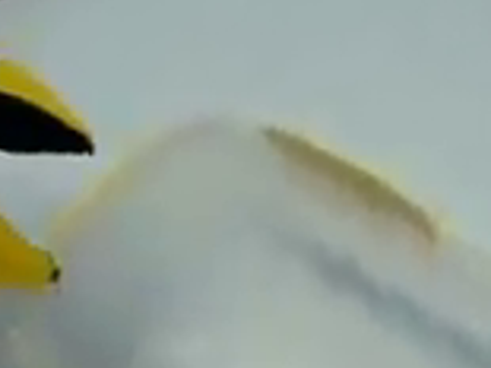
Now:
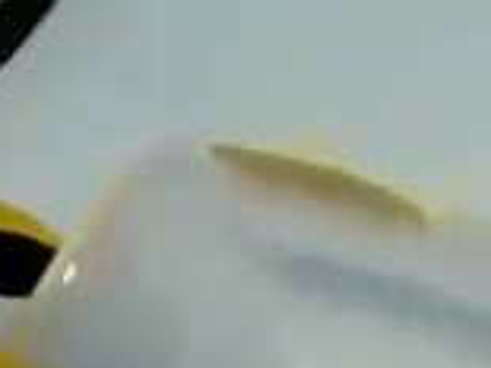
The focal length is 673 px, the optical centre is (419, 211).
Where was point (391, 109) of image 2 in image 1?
[278, 122]
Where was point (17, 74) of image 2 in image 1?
[15, 4]
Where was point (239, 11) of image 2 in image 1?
[201, 2]
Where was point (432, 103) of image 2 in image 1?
[311, 125]
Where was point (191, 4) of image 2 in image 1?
out of view
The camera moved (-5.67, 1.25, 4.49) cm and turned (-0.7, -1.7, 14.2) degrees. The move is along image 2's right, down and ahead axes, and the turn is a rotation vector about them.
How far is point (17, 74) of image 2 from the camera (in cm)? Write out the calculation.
Same point in image 1: (15, 4)
Lens distortion: too large to triangulate
Depth ≈ 46.3 cm
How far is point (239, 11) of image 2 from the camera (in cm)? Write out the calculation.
Same point in image 1: (201, 2)
Lens distortion: too large to triangulate
Depth ≈ 37.3 cm
